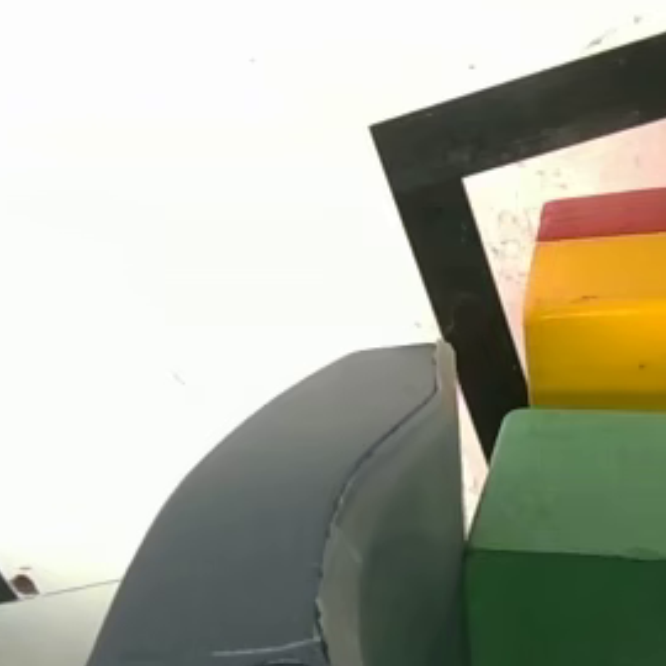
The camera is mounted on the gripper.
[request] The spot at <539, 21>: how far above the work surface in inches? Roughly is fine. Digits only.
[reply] 0
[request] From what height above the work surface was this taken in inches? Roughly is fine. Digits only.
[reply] 9
